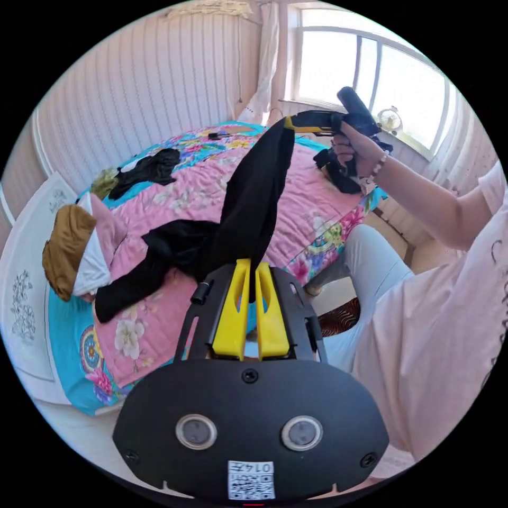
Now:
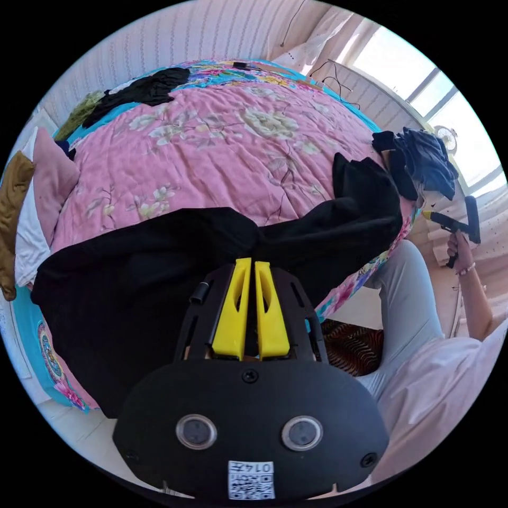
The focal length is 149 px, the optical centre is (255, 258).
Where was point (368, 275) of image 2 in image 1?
[324, 257]
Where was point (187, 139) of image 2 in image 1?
[191, 207]
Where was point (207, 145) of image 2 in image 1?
[203, 208]
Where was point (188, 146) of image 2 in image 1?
[193, 211]
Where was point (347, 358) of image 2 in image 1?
[331, 326]
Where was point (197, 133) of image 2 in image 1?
[196, 202]
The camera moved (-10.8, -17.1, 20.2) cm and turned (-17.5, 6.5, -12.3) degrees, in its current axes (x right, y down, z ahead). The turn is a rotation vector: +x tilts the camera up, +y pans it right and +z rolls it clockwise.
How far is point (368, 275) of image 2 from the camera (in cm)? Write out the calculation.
In image 1: (324, 257)
Lens distortion: too large to triangulate
Depth by eye ≈ 36.3 cm
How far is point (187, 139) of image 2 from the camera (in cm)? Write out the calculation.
In image 1: (191, 207)
Lens distortion: too large to triangulate
Depth by eye ≈ 26.7 cm
